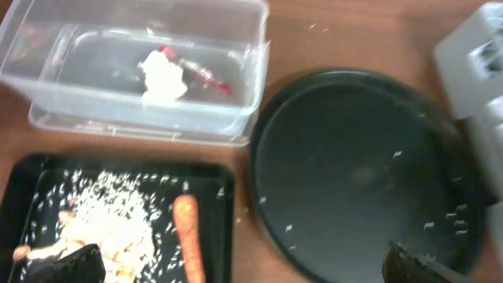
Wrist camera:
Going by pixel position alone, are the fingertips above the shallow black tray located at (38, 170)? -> no
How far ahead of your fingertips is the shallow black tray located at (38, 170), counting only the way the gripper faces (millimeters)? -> 253
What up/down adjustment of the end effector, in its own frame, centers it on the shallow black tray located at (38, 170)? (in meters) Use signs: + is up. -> -0.11
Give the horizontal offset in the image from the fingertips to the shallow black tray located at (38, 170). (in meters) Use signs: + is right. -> -0.27
